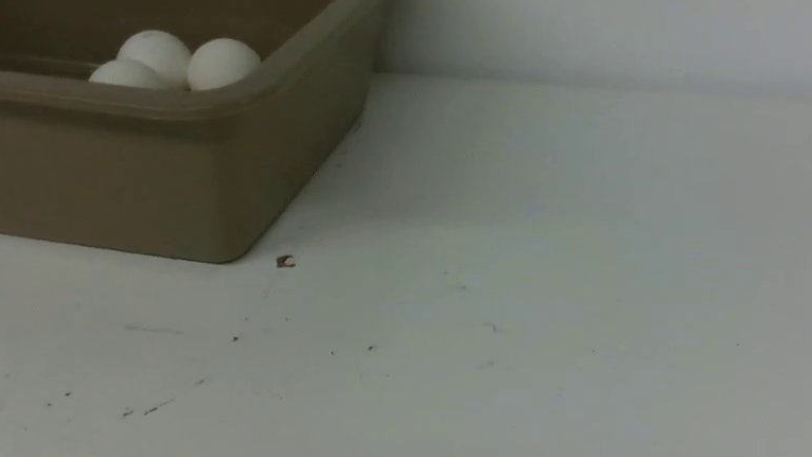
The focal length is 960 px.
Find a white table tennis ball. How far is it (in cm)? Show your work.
Pixel: (225, 59)
Opposite edges: (188, 72), (255, 52)
Size in pixels = √((255 − 188)² + (72 − 52)²) = 70 px
Real size ≈ 3.6 cm
Distance = focal length × real size ÷ size in pixels = 960 × 3.6 ÷ 70 = 49.4 cm
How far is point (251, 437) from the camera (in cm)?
33.9
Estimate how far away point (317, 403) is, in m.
0.353
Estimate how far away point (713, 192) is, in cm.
48.4
